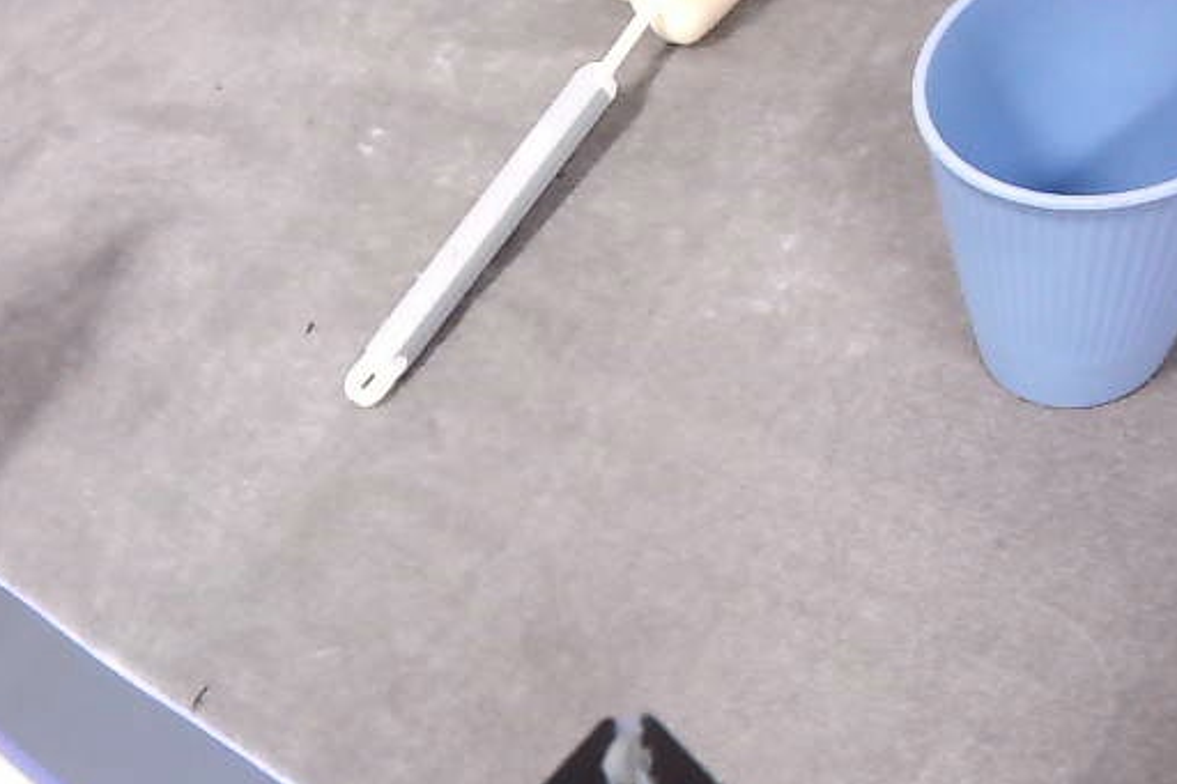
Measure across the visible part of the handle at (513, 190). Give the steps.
Physical size ≈ 16.8 cm
Endpoints: (353, 401), (608, 67)
Size in the image = √((608 − 353)² + (401 − 67)²) = 420 px
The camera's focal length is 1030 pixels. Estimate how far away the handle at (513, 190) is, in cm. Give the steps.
Depth = focal length × physical size / size in the image = 1030 × 16.8 / 420 = 41.2 cm
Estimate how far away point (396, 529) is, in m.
0.381
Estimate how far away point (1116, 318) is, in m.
0.270
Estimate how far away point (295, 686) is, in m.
0.366
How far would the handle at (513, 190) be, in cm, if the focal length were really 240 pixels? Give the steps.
Depth = focal length × physical size / size in the image = 240 × 16.8 / 420 = 9.6 cm
